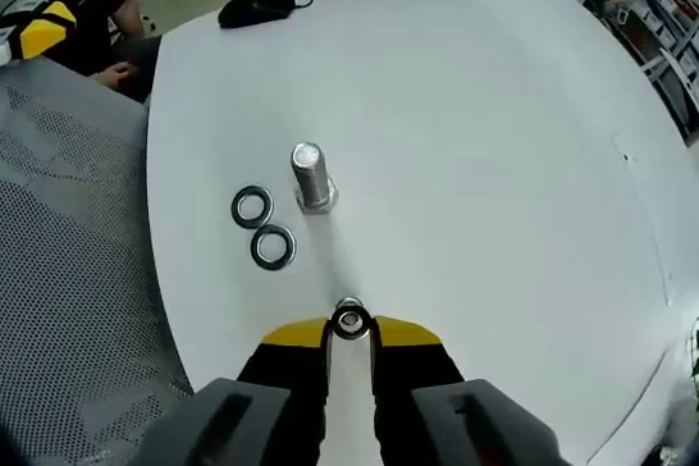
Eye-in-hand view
The larger bolt near (311, 174): how wide?
2.0 centimetres
Guess how far the larger bolt near (311, 174) is from the lens.
15.4 centimetres
In this picture, how far from the camera is the washer near (350, 320)?
12.1 centimetres
I want to know how far the white tabletop near (489, 124) is from the camera.
24.0 centimetres
